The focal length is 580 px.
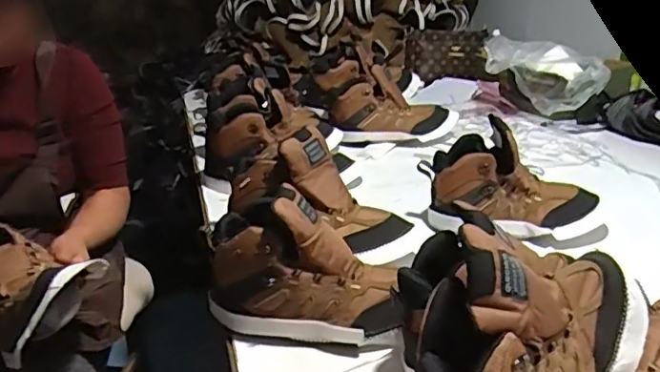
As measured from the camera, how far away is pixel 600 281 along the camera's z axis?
56.2 centimetres

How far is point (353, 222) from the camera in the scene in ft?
2.65

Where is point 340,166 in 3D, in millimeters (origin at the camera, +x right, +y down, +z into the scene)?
(20, -35, 1052)

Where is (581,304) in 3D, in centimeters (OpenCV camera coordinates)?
(23.6, 11.1, 54.4)

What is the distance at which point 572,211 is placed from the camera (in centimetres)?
88.9

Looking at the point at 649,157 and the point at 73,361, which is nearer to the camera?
the point at 73,361

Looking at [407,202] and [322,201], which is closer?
[322,201]

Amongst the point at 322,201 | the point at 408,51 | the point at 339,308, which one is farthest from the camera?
the point at 408,51

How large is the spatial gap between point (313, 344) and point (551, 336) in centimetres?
25.5

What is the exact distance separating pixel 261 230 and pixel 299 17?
176.4cm

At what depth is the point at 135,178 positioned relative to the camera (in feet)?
7.72

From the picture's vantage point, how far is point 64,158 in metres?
0.97

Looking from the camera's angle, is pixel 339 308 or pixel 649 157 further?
pixel 649 157

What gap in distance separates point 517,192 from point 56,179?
0.76m

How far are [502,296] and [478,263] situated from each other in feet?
0.10

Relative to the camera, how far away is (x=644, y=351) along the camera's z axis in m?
0.56

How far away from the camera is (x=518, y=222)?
874 mm

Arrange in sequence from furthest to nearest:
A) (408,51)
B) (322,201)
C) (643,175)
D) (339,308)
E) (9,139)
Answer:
(408,51), (643,175), (9,139), (322,201), (339,308)

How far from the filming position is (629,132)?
1.36m

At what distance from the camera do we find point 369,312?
0.65m

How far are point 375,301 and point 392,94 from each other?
718mm

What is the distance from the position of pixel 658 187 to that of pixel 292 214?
79.9cm

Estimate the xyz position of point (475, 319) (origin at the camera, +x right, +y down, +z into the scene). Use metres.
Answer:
(0.112, 0.102, 0.445)
